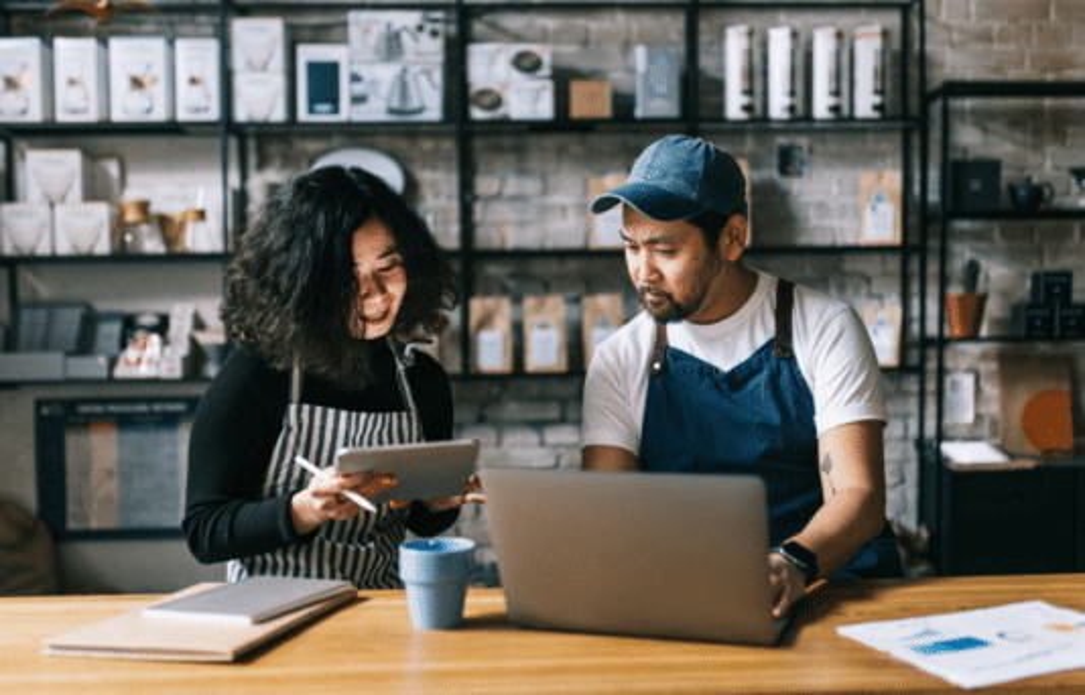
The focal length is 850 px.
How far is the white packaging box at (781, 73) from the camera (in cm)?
309.4
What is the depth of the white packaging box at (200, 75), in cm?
305.5
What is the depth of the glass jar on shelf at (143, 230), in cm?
311.7
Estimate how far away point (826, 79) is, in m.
3.092
